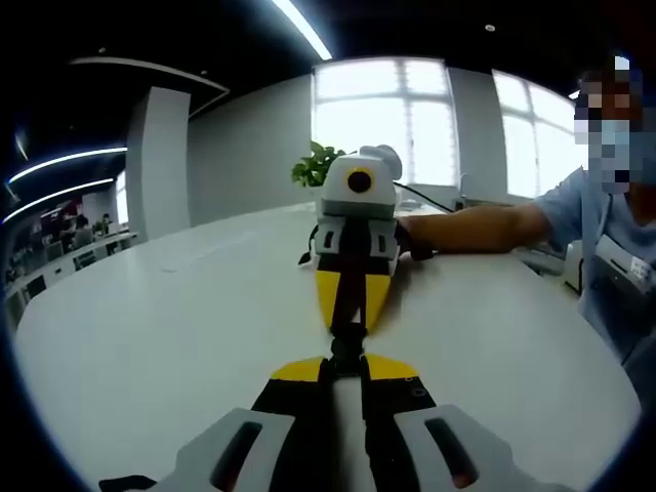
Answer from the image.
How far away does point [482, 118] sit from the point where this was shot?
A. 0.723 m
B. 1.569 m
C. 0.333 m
B
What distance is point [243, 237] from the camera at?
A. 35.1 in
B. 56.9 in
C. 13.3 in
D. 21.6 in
D
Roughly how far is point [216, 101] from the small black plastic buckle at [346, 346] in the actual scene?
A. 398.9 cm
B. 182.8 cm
A
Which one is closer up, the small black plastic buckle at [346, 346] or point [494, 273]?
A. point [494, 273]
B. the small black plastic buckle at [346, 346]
B
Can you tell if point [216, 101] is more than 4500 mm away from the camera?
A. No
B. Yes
A
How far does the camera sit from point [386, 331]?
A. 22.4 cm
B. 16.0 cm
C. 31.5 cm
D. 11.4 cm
B
